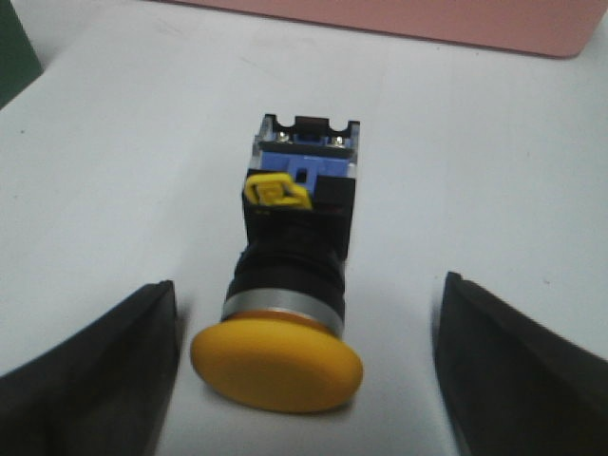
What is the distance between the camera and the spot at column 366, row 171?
0.174 meters.
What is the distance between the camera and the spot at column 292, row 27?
0.239 meters.
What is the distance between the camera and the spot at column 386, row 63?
0.219 meters.
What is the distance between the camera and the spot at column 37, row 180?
0.170 meters.
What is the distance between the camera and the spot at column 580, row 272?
0.145 meters.
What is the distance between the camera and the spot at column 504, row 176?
0.172 meters.
